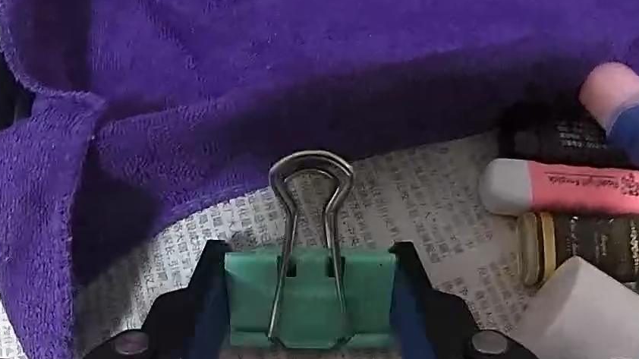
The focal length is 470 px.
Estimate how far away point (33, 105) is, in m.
0.12
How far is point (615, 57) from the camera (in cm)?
13.9
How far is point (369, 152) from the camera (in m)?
0.14
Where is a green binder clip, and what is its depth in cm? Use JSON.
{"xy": [293, 298], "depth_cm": 10.9}
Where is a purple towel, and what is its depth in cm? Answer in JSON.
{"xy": [204, 11], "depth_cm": 17.8}
